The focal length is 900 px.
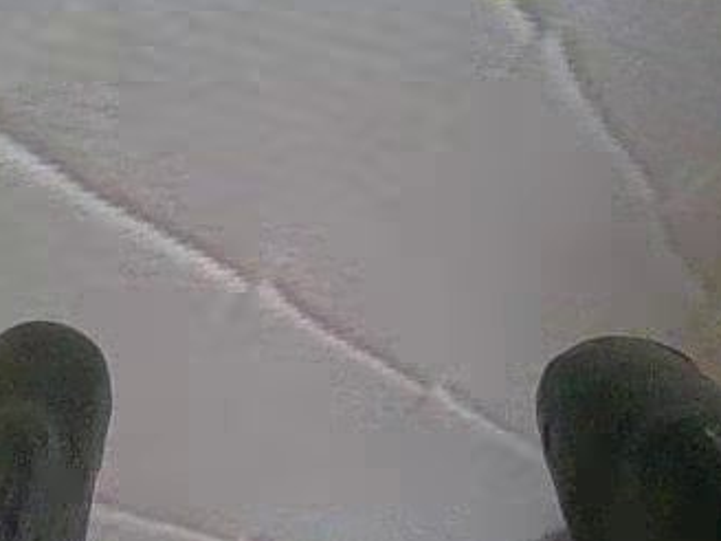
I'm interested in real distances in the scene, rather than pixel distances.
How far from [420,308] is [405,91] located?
100mm

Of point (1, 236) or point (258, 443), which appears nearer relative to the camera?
point (1, 236)

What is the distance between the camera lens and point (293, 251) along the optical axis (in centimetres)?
30.6

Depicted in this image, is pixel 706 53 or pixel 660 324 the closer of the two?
pixel 706 53

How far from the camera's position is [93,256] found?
27.4cm

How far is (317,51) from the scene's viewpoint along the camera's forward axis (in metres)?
0.260

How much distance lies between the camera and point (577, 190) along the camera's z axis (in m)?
0.343

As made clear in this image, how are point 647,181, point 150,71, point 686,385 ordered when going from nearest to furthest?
point 686,385
point 150,71
point 647,181

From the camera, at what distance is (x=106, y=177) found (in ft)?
0.847

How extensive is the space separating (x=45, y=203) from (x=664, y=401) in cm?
21.3

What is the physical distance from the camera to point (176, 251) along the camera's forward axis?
0.286m

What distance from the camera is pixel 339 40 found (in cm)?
26.1

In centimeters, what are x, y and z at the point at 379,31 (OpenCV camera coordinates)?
(0.5, -6.9, 26.4)

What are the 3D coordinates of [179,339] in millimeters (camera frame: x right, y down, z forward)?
(-65, 25, 311)

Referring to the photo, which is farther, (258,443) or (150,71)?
(258,443)

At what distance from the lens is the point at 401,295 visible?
1.121 ft

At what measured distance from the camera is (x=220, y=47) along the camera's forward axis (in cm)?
24.7

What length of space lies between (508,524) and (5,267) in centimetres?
33.7

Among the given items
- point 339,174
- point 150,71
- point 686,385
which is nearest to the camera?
point 686,385

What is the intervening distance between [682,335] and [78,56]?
322 millimetres

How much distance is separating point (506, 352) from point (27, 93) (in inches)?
9.30

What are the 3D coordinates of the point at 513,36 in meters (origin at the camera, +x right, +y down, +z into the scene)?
(0.046, -0.071, 0.285)

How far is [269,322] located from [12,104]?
0.126 meters
